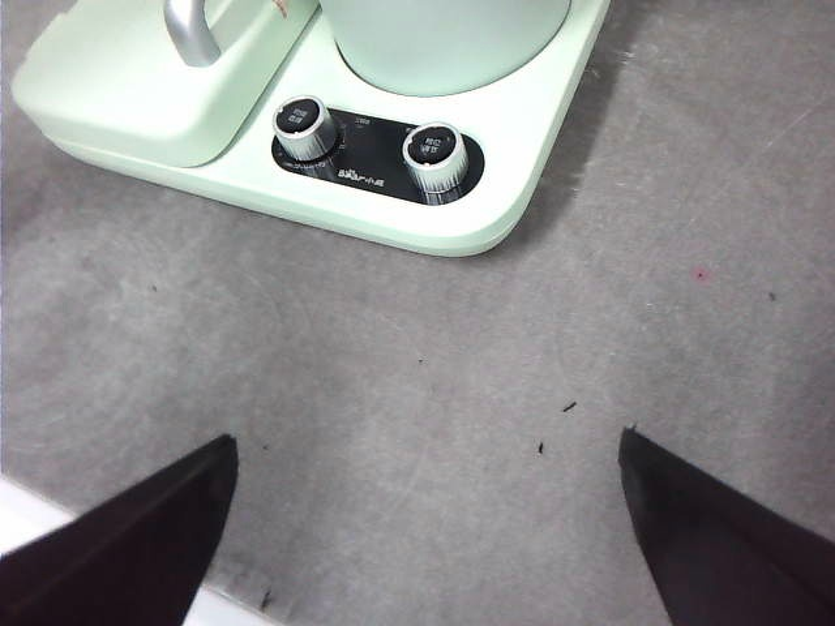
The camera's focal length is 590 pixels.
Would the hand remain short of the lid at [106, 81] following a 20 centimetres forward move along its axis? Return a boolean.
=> true
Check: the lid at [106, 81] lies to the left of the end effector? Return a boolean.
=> true
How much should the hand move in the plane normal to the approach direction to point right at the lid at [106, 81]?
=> left by 20.2 centimetres, up by 7.3 centimetres
